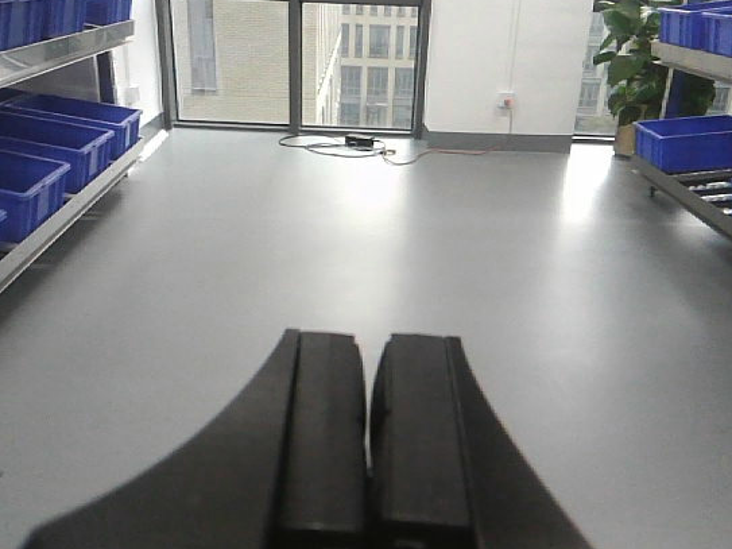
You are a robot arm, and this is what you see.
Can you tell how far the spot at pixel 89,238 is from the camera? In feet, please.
8.5
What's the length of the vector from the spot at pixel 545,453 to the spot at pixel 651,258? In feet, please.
4.5
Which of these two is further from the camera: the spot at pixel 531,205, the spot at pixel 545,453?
spot at pixel 531,205
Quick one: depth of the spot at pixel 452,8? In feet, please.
12.8
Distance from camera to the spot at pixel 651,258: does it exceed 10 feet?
No.
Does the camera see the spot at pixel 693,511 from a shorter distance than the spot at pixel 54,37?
Yes.
